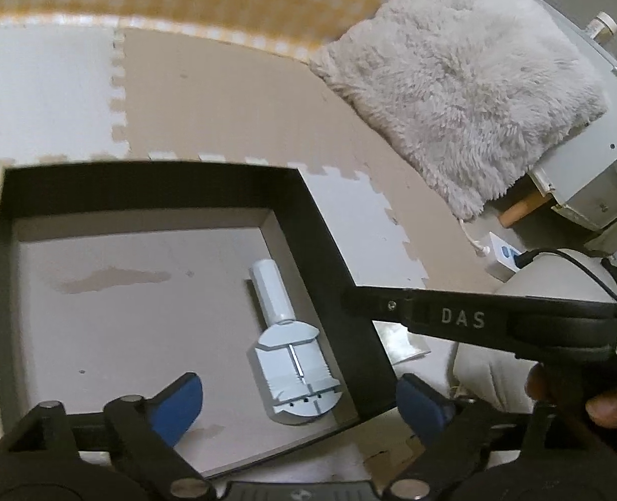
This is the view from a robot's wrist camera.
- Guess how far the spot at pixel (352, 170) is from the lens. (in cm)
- The distance between the lens and the spot at pixel (352, 170) is 44.2 centimeters.
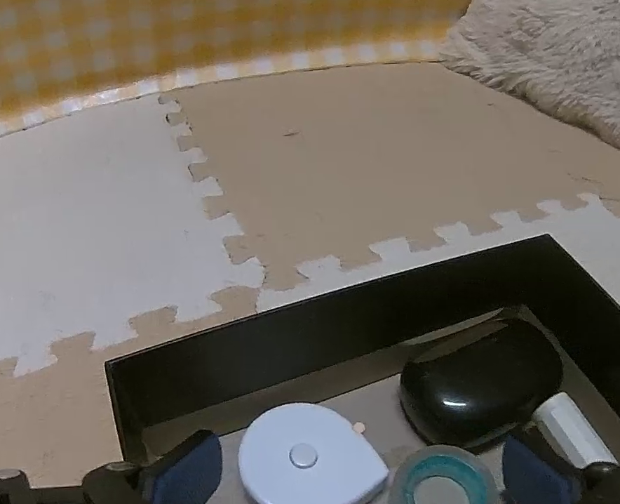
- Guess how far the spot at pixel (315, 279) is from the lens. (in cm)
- The distance between the lens and the spot at pixel (315, 279) is 29.7 centimeters.
